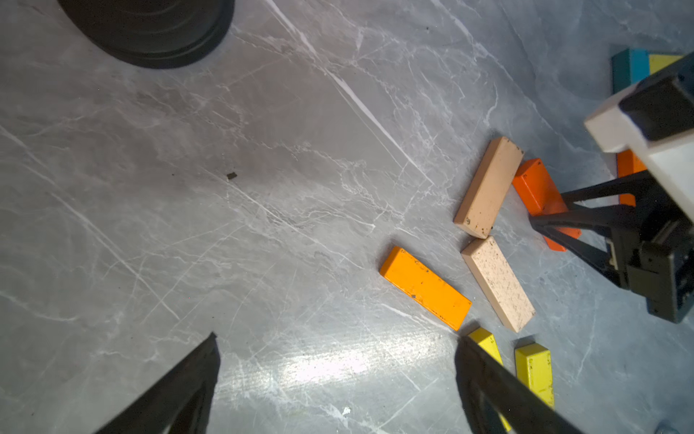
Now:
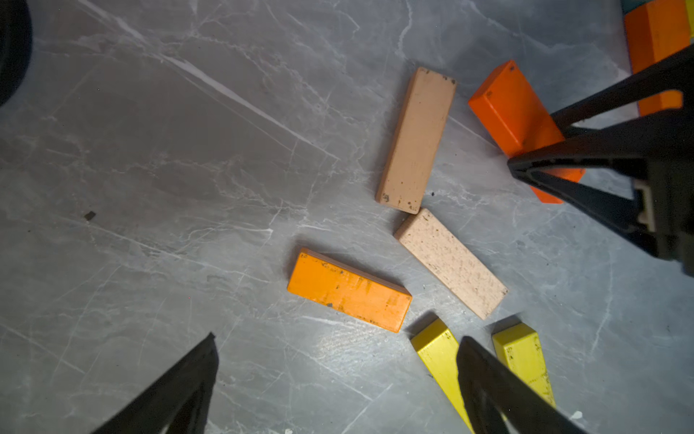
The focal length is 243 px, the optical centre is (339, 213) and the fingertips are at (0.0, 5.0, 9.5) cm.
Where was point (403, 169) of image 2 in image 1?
[482, 203]
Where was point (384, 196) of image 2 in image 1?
[467, 220]
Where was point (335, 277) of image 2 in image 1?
[422, 274]
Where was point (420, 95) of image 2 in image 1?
[501, 154]
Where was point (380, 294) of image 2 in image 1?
[450, 295]
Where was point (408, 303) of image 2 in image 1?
[468, 307]
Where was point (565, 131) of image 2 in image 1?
[569, 206]
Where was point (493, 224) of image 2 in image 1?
[527, 260]
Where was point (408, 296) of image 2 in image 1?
[469, 302]
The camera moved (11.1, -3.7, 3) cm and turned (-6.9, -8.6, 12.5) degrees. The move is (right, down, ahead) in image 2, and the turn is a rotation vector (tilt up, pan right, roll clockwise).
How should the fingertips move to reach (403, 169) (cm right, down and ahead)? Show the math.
Same point in image 1: (482, 203)
Lens distortion: small
Without the rotation = (482, 203) rotated by (6.9, 8.6, -12.5) degrees = (530, 131)
Disparity in x = 530 - 403 = 127 px
Pixels from centre = 530 - 339 = 191 px
Depth = (focal length * move right - pixels from centre * move ahead) / disparity = (243 * 11.1 - 191 * 3) / 127 = (2697.3 - 573) / 127 = 2124.3 / 127 = 16.7 cm
Right of the camera = (x - centre x) * depth / focal length = (403 - 339) * 16.7 / 243 = 4.4 cm
Down from the camera = (y - centre y) * depth / focal length = (169 - 213) * 16.7 / 243 = -3.0 cm
Offset = (right, down, depth) - fingertips = (4.4, -3.0, 16.7) - (0.0, 5.0, 9.5) = (4.4, -8.0, 7.2) cm
Is that point where the fingertips would close? no
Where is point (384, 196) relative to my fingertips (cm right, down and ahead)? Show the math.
Same point in image 1: (467, 220)
Lens distortion: small
Without the rotation = (467, 220) rotated by (6.9, 8.6, -12.5) degrees = (514, 155)
Disparity in x = 514 - 384 = 130 px
Pixels from centre = 514 - 339 = 175 px
Depth = (focal length * move right - pixels from centre * move ahead) / disparity = (243 * 11.1 - 175 * 3) / 130 = (2697.3 - 525) / 130 = 2172.3 / 130 = 16.7 cm
Right of the camera = (x - centre x) * depth / focal length = (384 - 339) * 16.7 / 243 = 3.1 cm
Down from the camera = (y - centre y) * depth / focal length = (196 - 213) * 16.7 / 243 = -1.2 cm
Offset = (right, down, depth) - fingertips = (3.1, -1.2, 16.7) - (0.0, 5.0, 9.5) = (3.1, -6.2, 7.2) cm
Is that point where the fingertips would close? no
